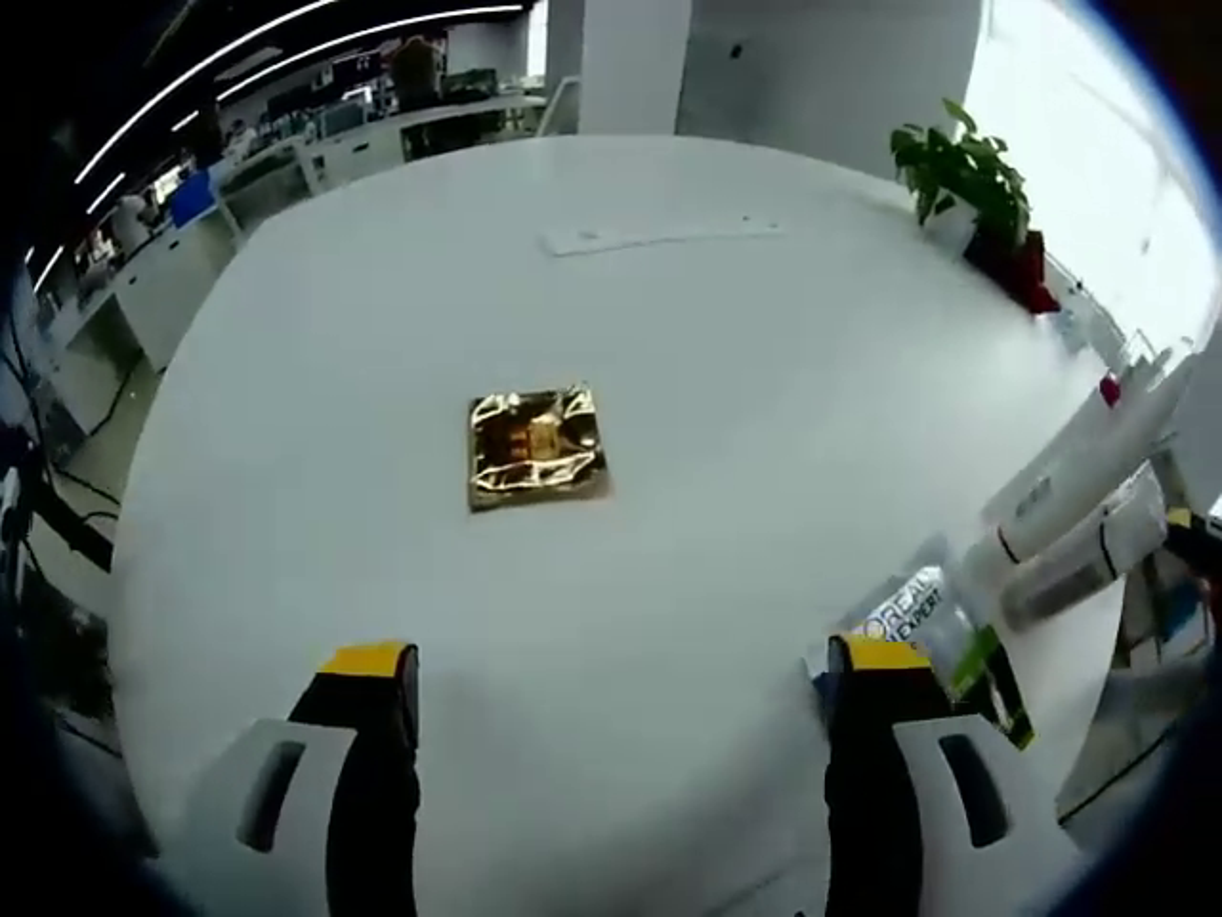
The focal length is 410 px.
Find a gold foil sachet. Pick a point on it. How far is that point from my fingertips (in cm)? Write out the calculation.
Where the fingertips would meet: at (612, 614), depth ≈ 12.4 cm
Gold foil sachet: at (531, 440), depth ≈ 19.3 cm
Forward = object depth - fingertip depth = 19.3 - 12.4 = 6.9 cm
Right of the fingertips ≈ -4.0 cm
Down from the fingertips ≈ -5.9 cm
Total distance = sqrt(forward^2 + right^2 + down^2) = sqrt(6.9^2 + (-4.0)^2 + (-5.9)^2) = 9.9 cm
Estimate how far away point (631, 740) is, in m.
0.120
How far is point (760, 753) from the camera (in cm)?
11.7
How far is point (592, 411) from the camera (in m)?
0.206
